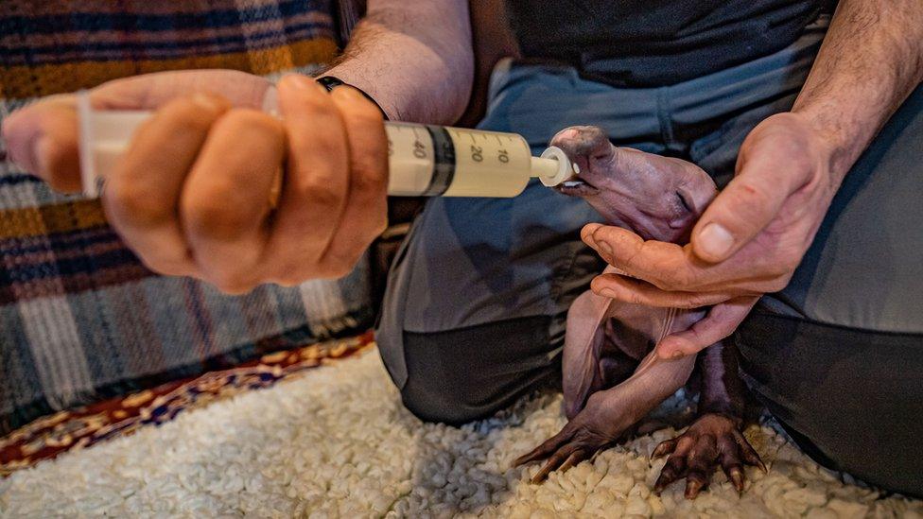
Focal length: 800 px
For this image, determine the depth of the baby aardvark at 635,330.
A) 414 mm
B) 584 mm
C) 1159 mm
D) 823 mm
A

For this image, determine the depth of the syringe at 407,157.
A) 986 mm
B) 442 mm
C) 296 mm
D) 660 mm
C

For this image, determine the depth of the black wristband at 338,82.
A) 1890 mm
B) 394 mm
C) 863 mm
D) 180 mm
B

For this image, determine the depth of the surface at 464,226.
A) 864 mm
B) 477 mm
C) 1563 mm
B

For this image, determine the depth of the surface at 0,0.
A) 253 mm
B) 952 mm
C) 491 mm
C

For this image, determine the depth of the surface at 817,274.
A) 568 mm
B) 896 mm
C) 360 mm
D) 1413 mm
C

